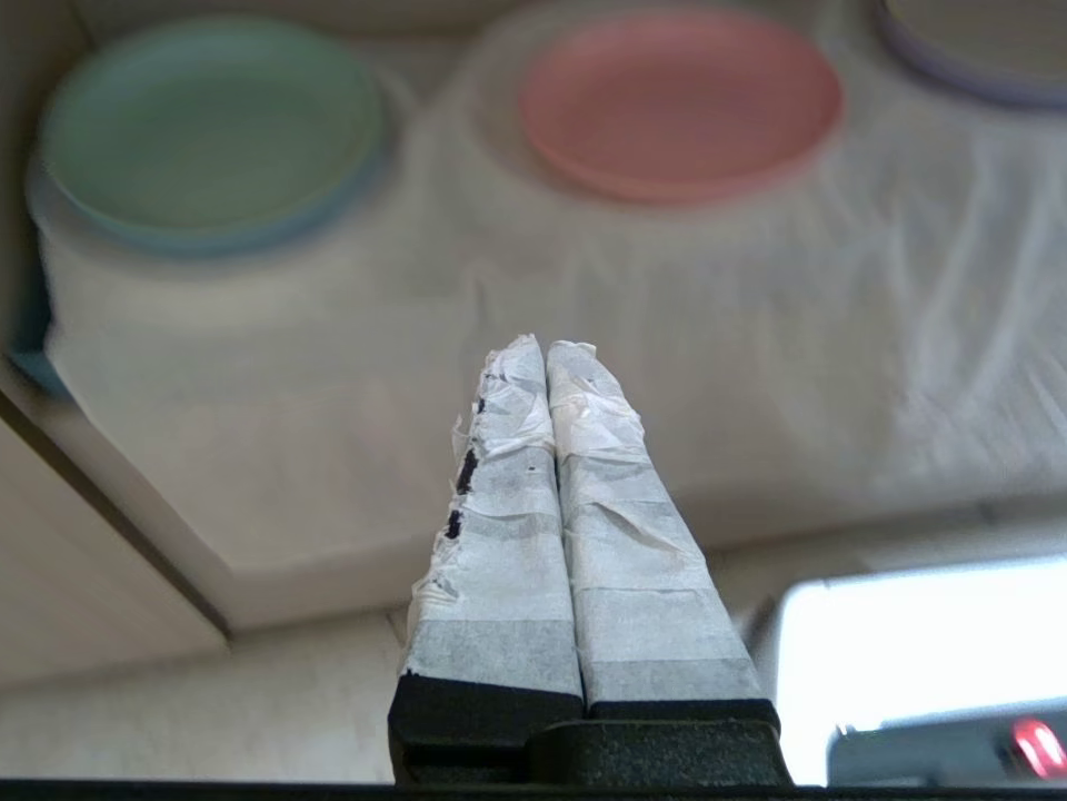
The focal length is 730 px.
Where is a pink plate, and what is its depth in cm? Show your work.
Position in the image: (682, 101)
Edges: (522, 112), (841, 99)
Apparent span = sqrt((841 - 522)**2 + (112 - 99)**2) = 319 px
Real span ~ 19.9 cm
Depth = focal length * real span / apparent span = 730 * 19.9 / 319 = 45.5 cm
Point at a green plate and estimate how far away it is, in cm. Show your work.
Position in the image: (212, 124)
Edges: (48, 171), (373, 83)
Apparent span = sqrt((373 - 48)**2 + (171 - 83)**2) = 337 px
Real span ~ 19.9 cm
Depth = focal length * real span / apparent span = 730 * 19.9 / 337 = 43.1 cm
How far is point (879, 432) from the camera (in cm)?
52.0
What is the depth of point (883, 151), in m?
0.44
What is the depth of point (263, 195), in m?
0.43
